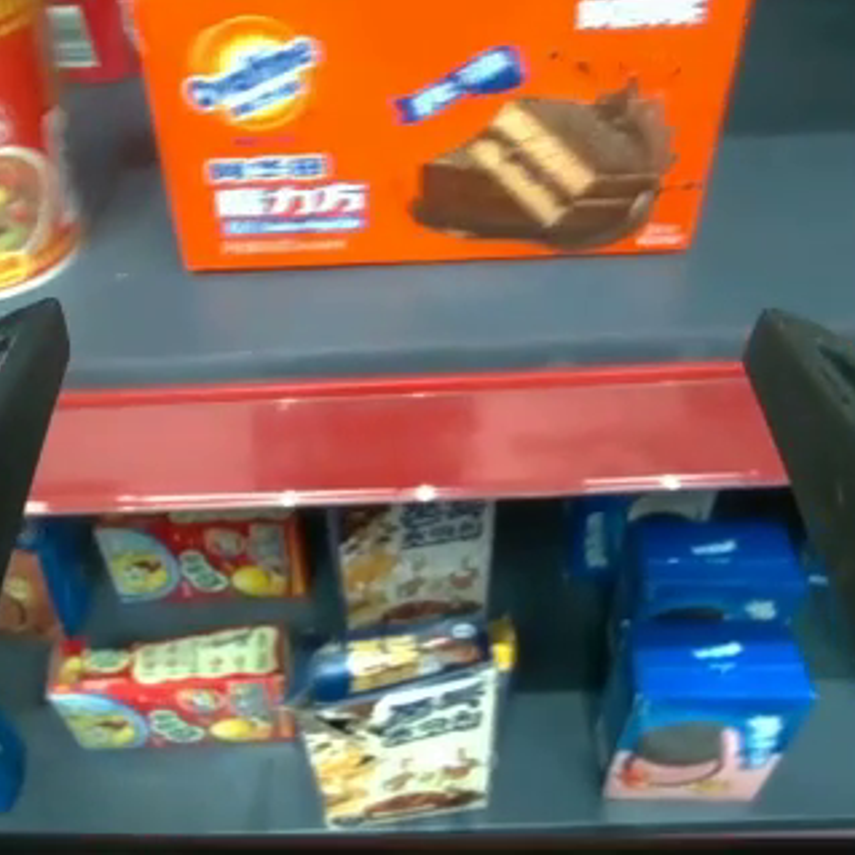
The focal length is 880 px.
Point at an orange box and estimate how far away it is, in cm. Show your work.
Pixel: (440, 87)
Opposite edges: (152, 108), (730, 77)
Apparent span = sqrt((730 - 152)^2 + (108 - 77)^2) = 579 px
Real span: about 17.2 cm
Distance from the camera = focal length * real span / apparent span = 880 * 17.2 / 579 = 26.1 cm
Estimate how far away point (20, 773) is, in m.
0.587
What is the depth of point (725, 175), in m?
0.338
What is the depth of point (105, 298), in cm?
30.1
